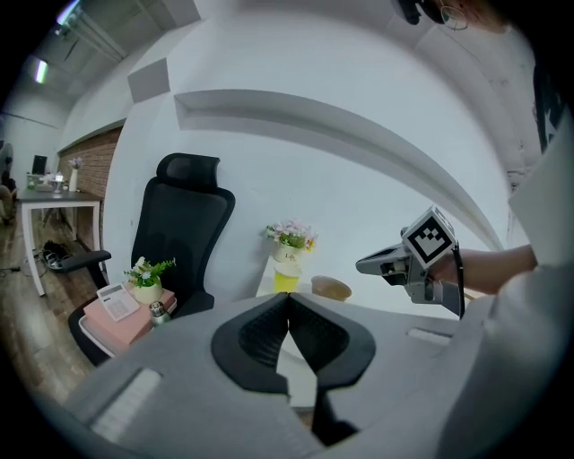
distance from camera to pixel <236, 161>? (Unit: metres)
The camera is 0.629 metres from pixel <236, 161>.
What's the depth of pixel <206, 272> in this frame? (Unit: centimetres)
Pixel <206, 272> sits about 68.5 centimetres away.
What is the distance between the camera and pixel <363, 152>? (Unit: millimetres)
It's 634 millimetres away.
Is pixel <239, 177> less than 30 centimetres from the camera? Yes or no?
no
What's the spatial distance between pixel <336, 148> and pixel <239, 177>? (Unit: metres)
That's roughly 0.532 metres.
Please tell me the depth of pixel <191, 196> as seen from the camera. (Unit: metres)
That's 0.547 metres.
